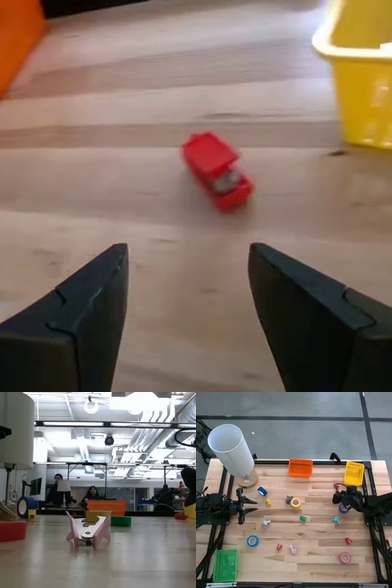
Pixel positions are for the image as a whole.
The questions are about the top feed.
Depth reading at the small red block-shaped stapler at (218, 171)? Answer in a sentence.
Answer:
It's roughly 5 inches from the lens.
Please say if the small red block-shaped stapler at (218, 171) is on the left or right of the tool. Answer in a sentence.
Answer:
I'm going with right.
